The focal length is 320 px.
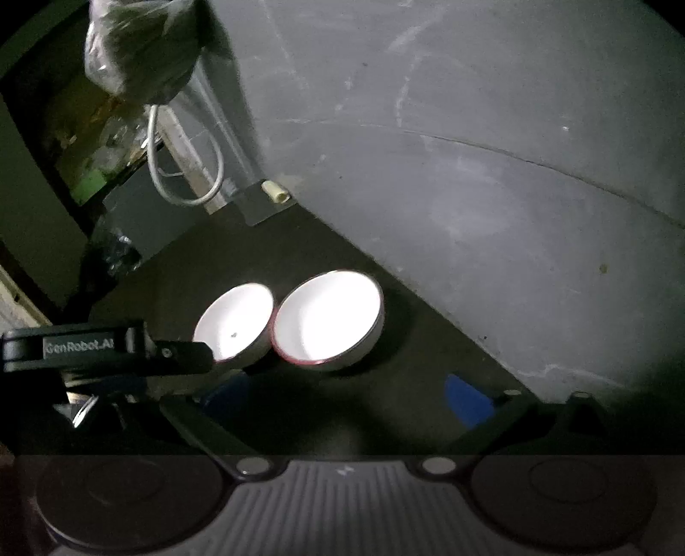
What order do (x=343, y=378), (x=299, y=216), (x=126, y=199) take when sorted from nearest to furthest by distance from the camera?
(x=343, y=378) < (x=299, y=216) < (x=126, y=199)

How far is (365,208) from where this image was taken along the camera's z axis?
25.1cm

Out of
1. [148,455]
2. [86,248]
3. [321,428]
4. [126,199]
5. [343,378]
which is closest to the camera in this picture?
[148,455]

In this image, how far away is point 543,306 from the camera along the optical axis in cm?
12.7

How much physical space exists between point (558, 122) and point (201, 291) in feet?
1.32

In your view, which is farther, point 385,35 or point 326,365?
point 326,365

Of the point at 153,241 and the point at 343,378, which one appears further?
the point at 153,241

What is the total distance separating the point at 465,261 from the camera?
169mm

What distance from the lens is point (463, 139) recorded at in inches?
4.38

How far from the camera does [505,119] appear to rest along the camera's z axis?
8.7 centimetres

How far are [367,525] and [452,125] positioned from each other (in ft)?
0.44

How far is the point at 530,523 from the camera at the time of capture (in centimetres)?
3.4

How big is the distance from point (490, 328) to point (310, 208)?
29.9 centimetres

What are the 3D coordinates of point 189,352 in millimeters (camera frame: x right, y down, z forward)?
(-87, 31, 158)

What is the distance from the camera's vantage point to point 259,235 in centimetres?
42.6

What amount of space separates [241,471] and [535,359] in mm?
162

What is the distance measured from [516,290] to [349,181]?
15.8 centimetres

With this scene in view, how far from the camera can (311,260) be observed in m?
0.34

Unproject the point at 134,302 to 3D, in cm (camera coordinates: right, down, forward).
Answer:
(-35.4, 1.0, 44.4)

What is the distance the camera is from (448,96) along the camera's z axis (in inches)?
4.01

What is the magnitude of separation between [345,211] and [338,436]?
20.1 cm

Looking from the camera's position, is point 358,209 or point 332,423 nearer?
point 332,423

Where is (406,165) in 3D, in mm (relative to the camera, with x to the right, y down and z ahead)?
(32, -72, 162)
